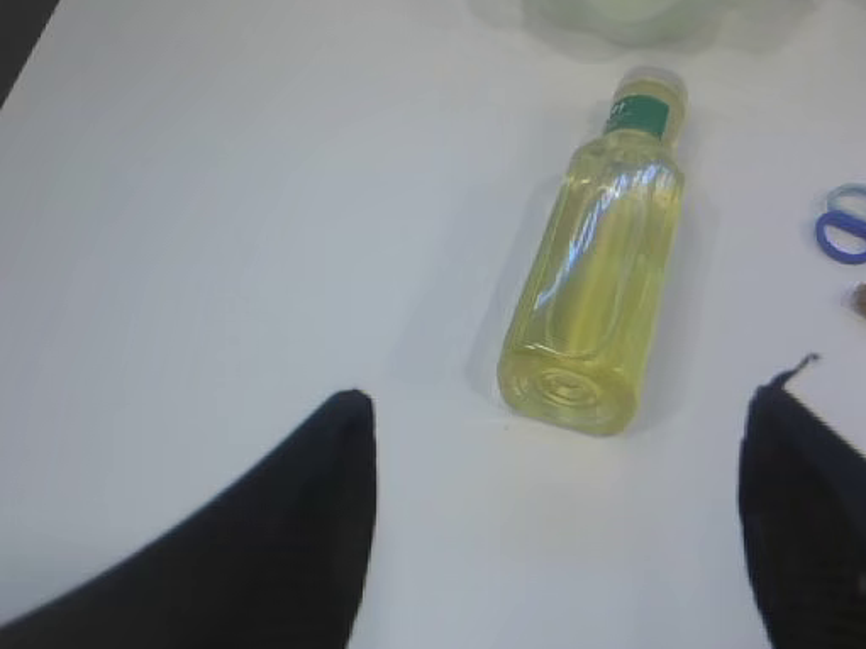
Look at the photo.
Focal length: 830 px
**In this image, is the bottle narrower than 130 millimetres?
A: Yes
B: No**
A: Yes

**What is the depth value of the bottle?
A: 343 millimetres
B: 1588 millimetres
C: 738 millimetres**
A: 343 millimetres

